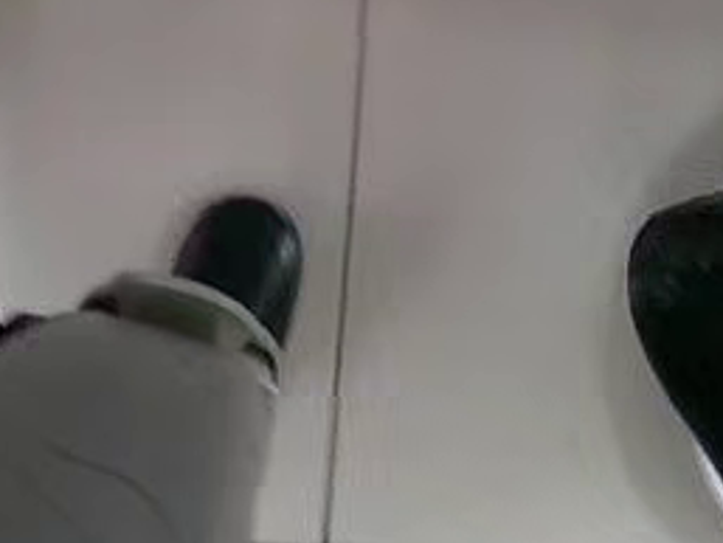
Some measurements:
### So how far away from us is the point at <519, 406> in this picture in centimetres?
About 64.6cm

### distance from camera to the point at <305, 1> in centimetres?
About 60.5cm

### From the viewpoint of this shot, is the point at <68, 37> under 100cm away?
Yes

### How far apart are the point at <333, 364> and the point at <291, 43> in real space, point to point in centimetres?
About 17.5cm

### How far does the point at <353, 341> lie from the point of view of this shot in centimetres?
About 62.9cm

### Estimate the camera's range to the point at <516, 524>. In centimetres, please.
About 65.2cm

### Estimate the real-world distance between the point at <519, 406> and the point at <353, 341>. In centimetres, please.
About 9.8cm

